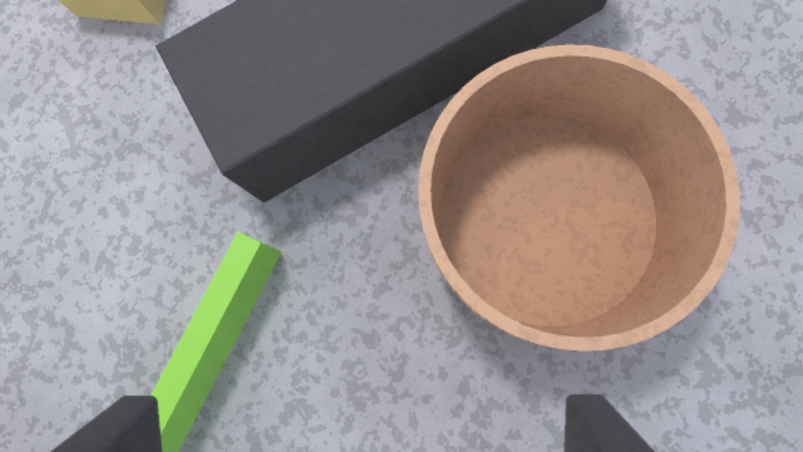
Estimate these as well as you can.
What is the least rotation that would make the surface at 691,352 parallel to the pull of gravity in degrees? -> 90
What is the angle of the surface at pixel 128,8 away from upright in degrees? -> 0
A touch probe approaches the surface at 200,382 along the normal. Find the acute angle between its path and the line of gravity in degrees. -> 90
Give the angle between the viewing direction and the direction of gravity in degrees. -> 11
